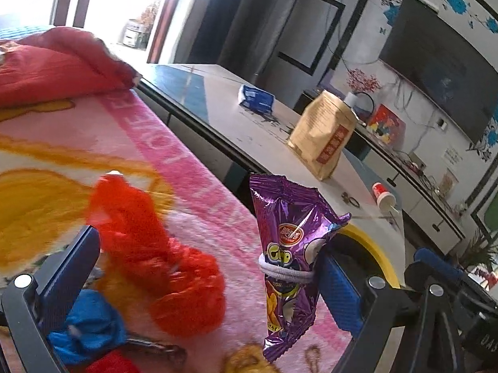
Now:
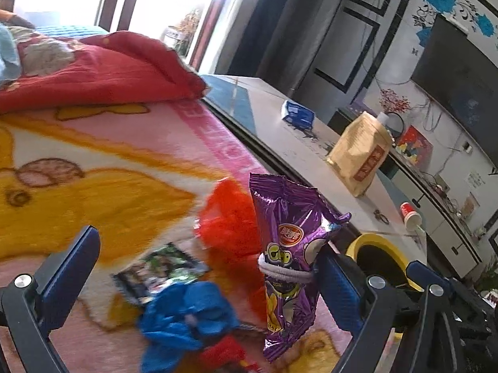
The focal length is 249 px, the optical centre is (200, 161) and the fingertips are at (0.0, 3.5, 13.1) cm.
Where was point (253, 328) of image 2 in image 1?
[151, 344]
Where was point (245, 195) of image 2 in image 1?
[138, 191]
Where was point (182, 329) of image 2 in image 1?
[64, 341]
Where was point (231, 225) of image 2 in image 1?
[120, 225]
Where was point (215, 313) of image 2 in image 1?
[97, 326]
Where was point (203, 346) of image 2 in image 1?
[89, 361]
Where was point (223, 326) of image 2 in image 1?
[106, 341]
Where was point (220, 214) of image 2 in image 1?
[106, 213]
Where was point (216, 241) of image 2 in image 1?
[108, 244]
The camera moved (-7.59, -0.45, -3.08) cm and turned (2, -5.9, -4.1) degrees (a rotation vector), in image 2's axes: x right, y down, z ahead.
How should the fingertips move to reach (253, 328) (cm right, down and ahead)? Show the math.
In image 1: (151, 344)
Lens distortion: too large to triangulate
Depth by eye: about 17.5 cm
Right of the camera: about 4.6 cm
Down from the camera: about 14.4 cm
From the fingertips = (right, down, depth) - fingertips = (4.6, 14.4, 17.5) - (0.0, 3.5, 13.1) = (4.6, 10.9, 4.4) cm
If I closed now, would that point be between the fingertips? no
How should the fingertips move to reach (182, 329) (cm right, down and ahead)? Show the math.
In image 1: (64, 341)
Lens distortion: too large to triangulate
Depth by eye: about 15.0 cm
Right of the camera: about -1.3 cm
Down from the camera: about 12.3 cm
From the fingertips = (right, down, depth) - fingertips = (-1.3, 12.3, 15.0) - (0.0, 3.5, 13.1) = (-1.3, 8.8, 1.9) cm
If I closed now, would that point be between the fingertips? no
